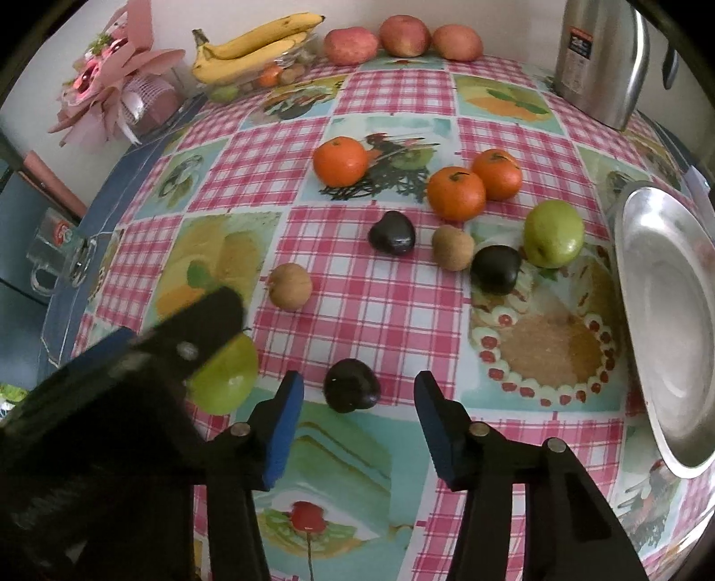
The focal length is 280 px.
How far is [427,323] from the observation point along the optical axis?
0.475 ft

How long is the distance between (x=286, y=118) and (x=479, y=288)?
266mm

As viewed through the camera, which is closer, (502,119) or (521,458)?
(521,458)

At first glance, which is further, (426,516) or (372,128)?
(372,128)

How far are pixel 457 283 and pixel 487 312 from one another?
0.024 m

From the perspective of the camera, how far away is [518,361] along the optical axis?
127 millimetres

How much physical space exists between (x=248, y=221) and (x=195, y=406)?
0.468ft

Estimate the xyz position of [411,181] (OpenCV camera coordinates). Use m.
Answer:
(0.040, -0.091, 0.181)

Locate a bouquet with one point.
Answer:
(116, 98)

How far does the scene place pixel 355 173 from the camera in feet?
0.563

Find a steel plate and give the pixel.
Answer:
(661,339)

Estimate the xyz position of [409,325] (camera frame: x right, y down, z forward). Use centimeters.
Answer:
(2.9, 0.9, 14.6)

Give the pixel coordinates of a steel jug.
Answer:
[599,58]

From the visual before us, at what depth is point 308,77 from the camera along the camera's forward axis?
290mm

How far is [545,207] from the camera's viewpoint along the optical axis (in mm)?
121

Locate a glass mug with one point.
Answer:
(58, 250)

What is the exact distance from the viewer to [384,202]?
7.00 inches

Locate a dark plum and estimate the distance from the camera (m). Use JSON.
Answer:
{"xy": [351, 392], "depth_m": 0.121}

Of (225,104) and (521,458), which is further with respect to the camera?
(225,104)

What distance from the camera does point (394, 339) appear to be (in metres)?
0.145

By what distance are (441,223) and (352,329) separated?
0.290ft

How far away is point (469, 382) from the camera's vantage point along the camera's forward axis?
12.9 centimetres
